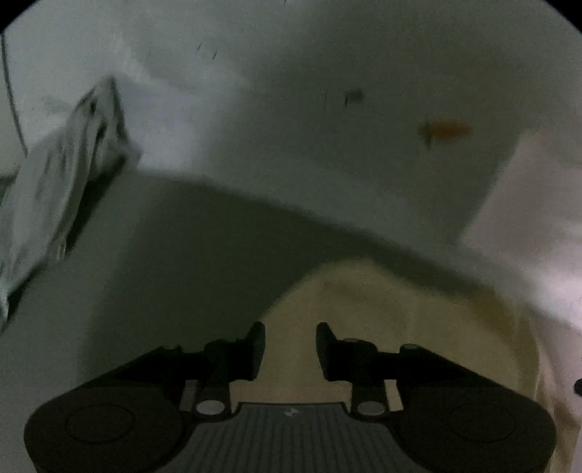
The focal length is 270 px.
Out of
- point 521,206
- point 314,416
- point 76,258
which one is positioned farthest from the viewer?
point 521,206

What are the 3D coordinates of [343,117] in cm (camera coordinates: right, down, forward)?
(5.7, -16.4, 29.3)

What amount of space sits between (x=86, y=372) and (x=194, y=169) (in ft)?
0.912

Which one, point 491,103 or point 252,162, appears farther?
point 252,162

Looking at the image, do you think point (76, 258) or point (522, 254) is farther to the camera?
point (522, 254)

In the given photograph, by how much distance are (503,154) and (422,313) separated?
0.236 m

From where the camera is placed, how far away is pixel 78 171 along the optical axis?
0.763ft

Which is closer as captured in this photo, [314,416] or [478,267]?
[314,416]

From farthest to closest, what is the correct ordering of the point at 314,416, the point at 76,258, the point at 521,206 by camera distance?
the point at 521,206 → the point at 76,258 → the point at 314,416

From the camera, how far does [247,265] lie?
0.812 ft

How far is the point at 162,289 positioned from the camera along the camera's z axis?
214 millimetres

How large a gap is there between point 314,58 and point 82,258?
332mm

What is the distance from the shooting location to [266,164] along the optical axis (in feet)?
1.163

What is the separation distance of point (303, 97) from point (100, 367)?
34.4 cm

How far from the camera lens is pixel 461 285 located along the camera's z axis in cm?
28.4

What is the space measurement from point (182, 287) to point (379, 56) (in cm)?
30.9

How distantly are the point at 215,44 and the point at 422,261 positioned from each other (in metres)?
0.371

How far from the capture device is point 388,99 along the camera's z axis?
261mm

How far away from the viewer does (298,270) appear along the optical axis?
25.4 centimetres

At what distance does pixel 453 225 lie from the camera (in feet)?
1.147

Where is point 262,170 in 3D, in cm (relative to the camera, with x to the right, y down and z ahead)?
(-4.5, -11.1, 35.0)

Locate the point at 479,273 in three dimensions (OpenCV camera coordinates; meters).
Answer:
(0.251, 0.026, 0.308)

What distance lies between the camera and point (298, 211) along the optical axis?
1.019ft
